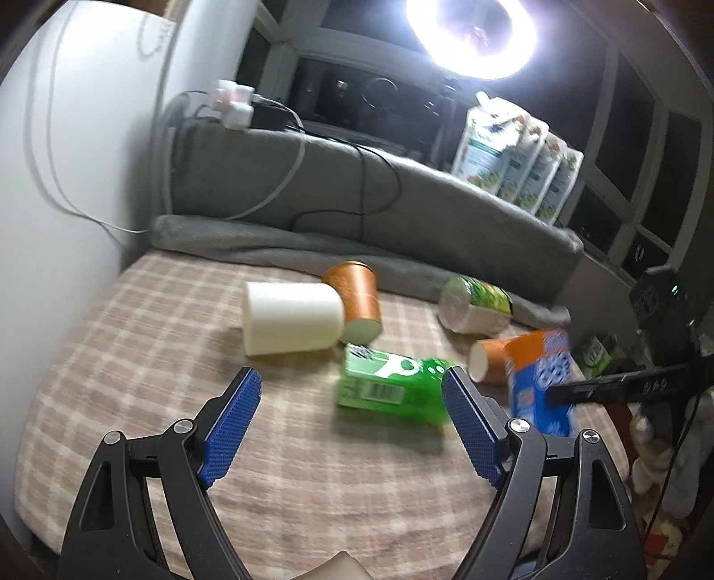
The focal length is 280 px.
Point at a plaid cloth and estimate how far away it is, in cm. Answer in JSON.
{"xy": [323, 478], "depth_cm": 18.4}
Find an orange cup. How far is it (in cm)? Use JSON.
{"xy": [353, 280], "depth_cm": 32.7}
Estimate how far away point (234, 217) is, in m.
0.408
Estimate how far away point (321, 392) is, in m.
0.258
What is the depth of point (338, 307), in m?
0.277
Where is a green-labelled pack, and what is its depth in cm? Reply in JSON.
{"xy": [400, 385], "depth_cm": 22.5}
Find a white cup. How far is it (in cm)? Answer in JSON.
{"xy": [286, 316], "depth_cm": 24.5}
